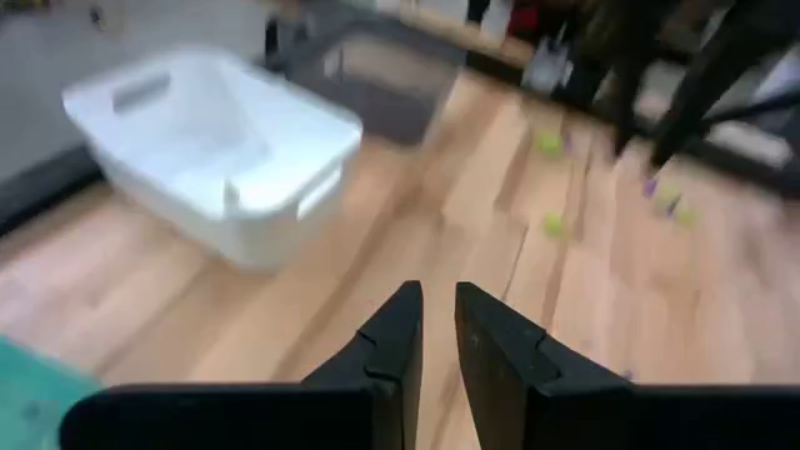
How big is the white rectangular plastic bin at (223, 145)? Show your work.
Actual size ≈ 21.4 cm
Edges: (82, 82), (333, 208)
Size in the image = √((333 - 82)² + (208 - 82)²) = 281 px
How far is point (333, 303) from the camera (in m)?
0.32
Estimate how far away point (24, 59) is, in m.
1.80
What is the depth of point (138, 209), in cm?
33.9
